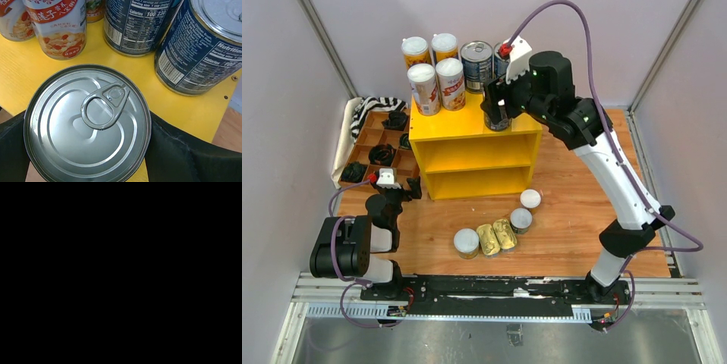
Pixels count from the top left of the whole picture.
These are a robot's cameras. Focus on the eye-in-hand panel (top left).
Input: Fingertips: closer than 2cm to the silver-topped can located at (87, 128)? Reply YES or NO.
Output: NO
